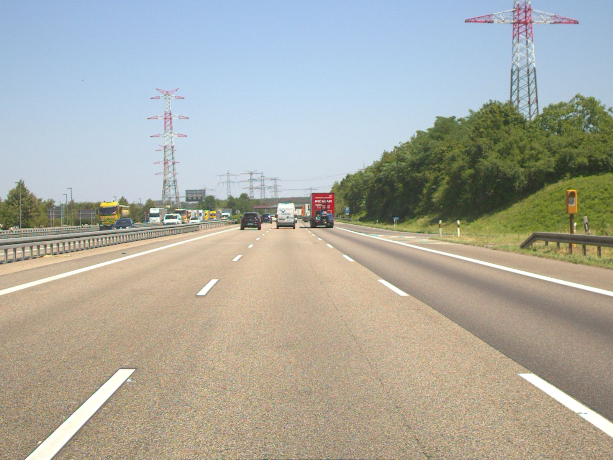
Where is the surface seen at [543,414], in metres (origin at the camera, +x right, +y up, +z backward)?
(1.80, -1.39, -9.99)

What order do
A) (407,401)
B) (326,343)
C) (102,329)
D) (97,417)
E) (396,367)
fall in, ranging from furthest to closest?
(102,329), (326,343), (396,367), (407,401), (97,417)

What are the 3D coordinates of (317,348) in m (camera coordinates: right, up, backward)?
(0.12, -1.32, -14.75)

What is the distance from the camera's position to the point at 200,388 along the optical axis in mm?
11181

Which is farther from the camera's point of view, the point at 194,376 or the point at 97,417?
the point at 194,376

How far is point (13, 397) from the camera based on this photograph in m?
10.7

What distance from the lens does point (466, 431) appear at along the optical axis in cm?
919

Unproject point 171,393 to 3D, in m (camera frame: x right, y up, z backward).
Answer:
(-1.14, -1.36, -11.07)

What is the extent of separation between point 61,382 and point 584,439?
4908 mm

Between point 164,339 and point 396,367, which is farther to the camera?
point 164,339

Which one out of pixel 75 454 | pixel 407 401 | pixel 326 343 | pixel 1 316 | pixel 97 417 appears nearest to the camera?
pixel 75 454

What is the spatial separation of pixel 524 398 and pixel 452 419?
1.36 metres

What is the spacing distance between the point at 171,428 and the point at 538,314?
39.6ft

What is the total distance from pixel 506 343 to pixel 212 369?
166 inches

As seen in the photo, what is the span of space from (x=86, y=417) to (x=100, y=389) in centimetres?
126

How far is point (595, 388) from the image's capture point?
1136 centimetres

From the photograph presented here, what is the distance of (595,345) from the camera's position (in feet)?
49.7

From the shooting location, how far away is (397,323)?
59.4 feet

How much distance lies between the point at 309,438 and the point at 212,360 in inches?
186

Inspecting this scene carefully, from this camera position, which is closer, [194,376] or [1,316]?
[194,376]

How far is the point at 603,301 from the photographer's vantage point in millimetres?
22362

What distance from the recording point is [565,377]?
12237 millimetres

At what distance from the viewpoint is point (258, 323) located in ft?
59.1
